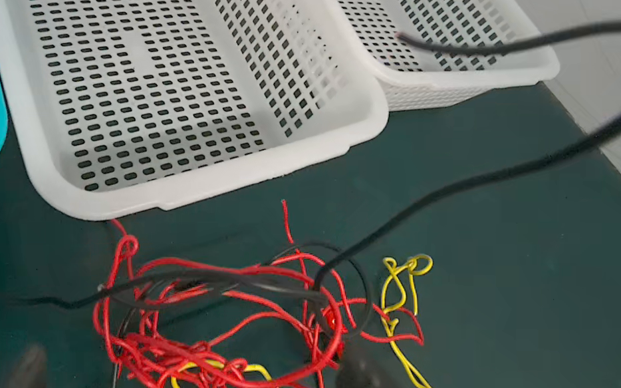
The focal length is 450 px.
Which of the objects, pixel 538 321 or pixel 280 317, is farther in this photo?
pixel 538 321

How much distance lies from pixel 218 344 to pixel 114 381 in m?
0.075

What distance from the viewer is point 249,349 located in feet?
1.107

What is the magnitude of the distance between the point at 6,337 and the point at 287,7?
32.5cm

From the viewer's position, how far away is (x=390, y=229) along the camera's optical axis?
45.1 centimetres

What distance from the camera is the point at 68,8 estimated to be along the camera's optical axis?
365 mm

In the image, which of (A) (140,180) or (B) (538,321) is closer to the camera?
(A) (140,180)

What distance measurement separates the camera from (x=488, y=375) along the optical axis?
1.430ft

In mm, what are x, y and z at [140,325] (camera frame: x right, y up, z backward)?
(-115, -83, -297)

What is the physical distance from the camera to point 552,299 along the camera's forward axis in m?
0.514

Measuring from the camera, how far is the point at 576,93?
744 mm

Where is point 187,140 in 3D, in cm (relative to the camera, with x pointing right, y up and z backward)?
(-10.6, 4.3, -37.3)

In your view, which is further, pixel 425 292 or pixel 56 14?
pixel 425 292

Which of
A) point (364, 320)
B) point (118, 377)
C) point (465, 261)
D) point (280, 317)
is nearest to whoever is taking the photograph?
point (118, 377)

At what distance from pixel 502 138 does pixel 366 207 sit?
0.238 meters

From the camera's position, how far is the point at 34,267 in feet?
0.912

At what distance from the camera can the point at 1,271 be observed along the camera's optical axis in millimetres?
266

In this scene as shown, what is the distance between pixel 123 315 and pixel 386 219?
0.255 metres

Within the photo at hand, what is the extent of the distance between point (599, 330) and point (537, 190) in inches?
5.36

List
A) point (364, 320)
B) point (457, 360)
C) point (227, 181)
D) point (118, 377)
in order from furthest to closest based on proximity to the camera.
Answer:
point (457, 360) > point (364, 320) > point (118, 377) > point (227, 181)

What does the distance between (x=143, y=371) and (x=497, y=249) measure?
14.18 inches

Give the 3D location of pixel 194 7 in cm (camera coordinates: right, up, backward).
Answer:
(-12.3, 18.6, -44.7)

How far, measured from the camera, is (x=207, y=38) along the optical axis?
1.431 ft
